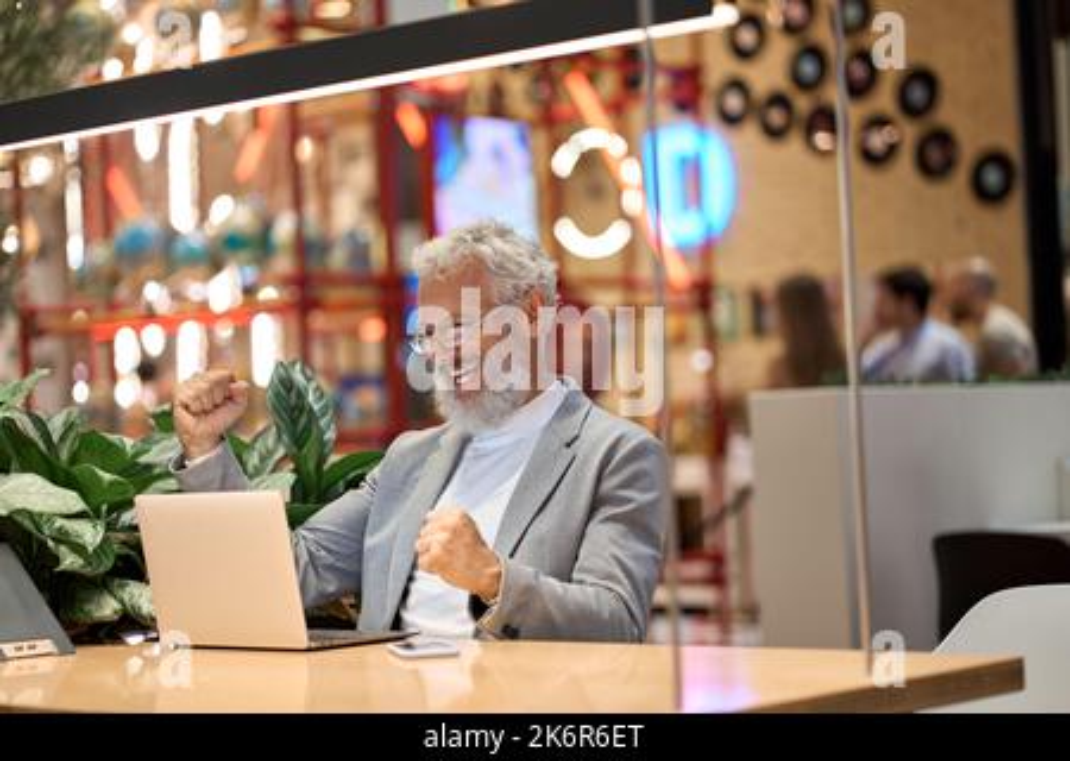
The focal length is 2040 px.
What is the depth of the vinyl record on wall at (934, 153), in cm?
1172.7
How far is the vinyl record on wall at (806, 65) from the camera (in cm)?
1218.0
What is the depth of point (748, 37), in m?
12.367
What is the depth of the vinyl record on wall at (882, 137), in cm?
1191.4
